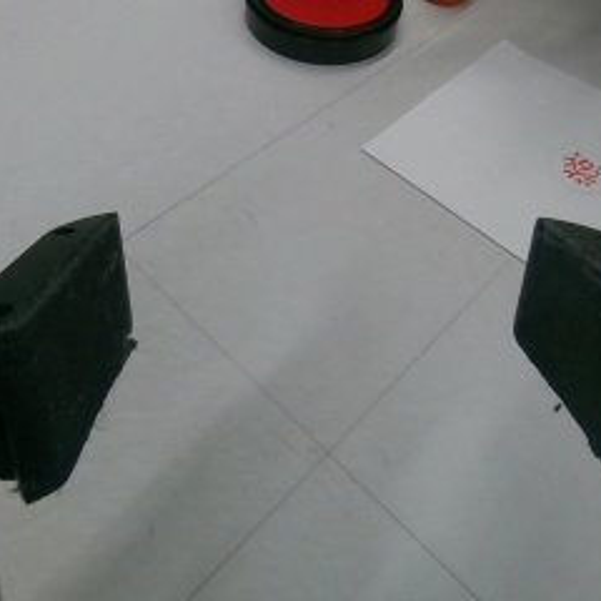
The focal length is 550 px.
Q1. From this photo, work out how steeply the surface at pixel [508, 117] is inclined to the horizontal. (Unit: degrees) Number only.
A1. 0

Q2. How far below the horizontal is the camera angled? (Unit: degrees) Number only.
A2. 59

